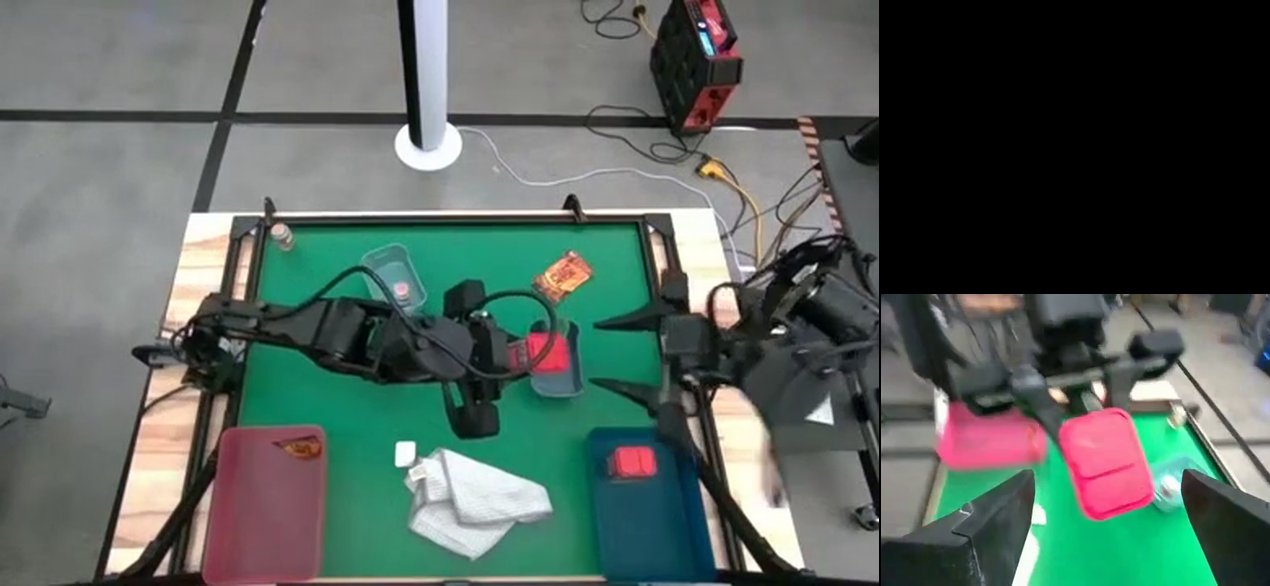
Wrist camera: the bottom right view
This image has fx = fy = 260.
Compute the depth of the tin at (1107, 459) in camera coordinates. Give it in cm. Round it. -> 16 cm
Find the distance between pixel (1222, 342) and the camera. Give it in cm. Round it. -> 364 cm
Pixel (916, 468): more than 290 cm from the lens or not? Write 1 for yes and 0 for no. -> 0
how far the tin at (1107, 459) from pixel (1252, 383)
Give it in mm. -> 3381 mm
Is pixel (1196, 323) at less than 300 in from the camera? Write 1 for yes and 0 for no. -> 1
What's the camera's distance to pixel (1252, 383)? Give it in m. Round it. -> 2.84 m
